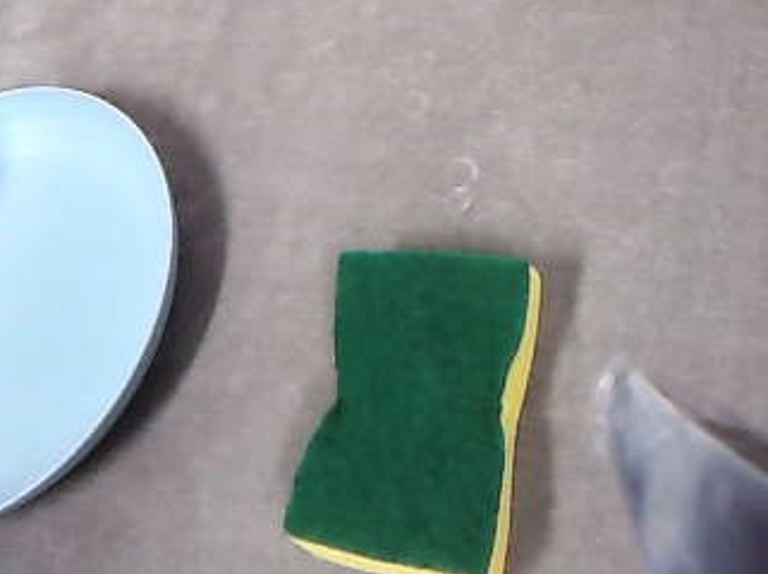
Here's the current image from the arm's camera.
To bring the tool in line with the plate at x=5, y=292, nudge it left.
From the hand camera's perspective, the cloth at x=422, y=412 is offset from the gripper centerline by 11.7cm down.
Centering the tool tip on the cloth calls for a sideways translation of 5.4cm right.
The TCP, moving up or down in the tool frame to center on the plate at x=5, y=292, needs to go 14.6cm down.
